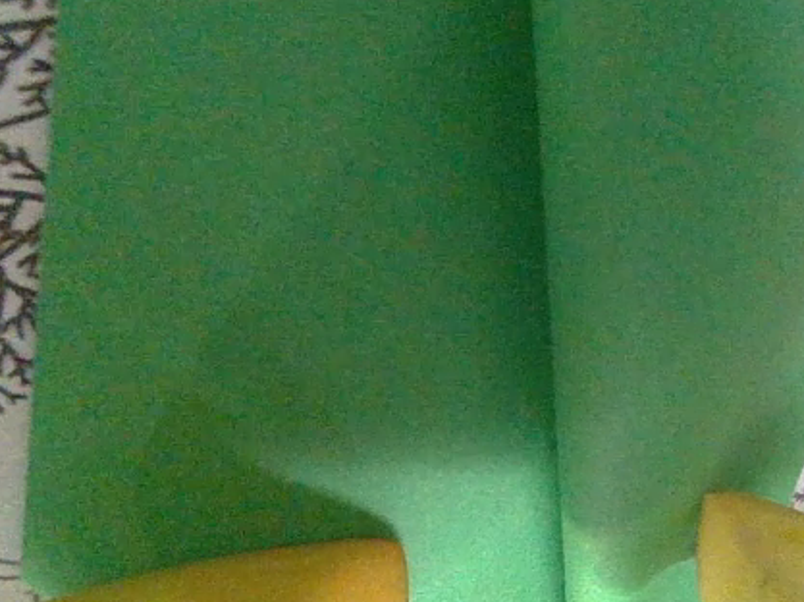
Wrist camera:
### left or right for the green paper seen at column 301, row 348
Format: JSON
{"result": "left"}

